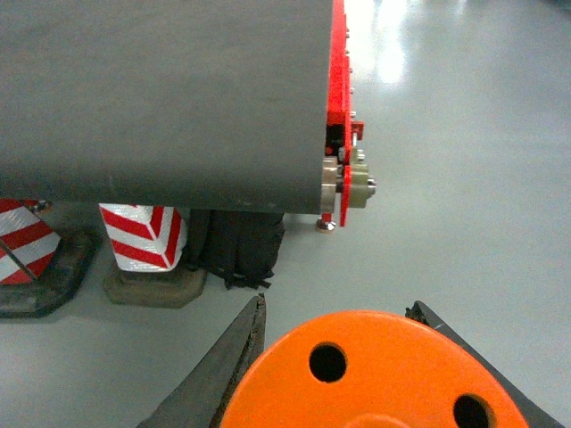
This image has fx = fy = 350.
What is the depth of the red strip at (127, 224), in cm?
101.0
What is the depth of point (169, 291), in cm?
122.6
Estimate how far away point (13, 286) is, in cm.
120.7
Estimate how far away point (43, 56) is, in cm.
77.2
